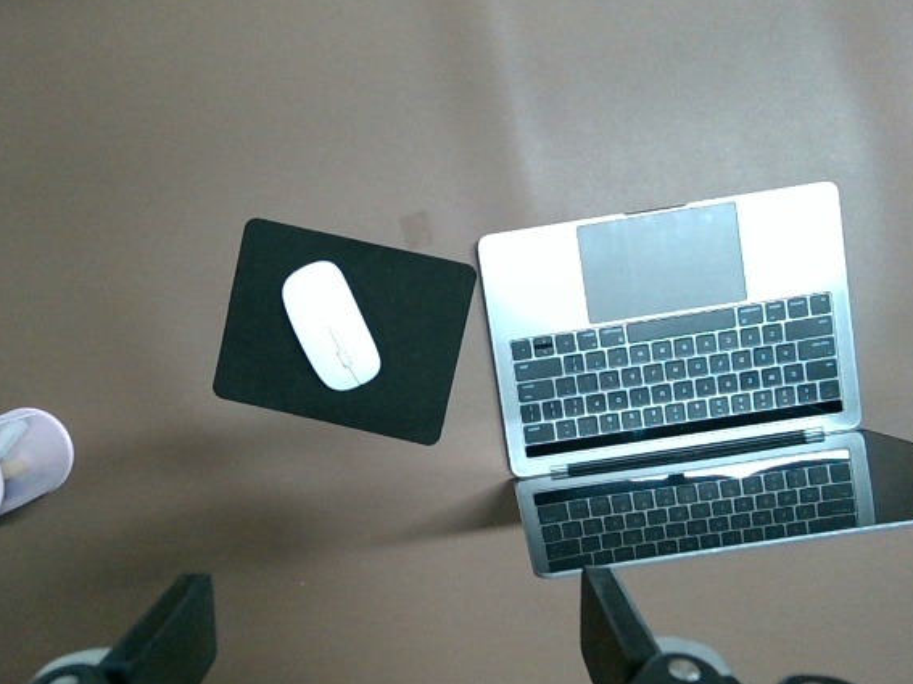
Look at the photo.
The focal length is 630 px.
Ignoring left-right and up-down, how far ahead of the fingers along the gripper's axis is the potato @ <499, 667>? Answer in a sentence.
I'd need a view that shows the potato, and this one doesn't.

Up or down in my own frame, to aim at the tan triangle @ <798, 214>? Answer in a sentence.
I'd need a view that shows the tan triangle, and this one doesn't.

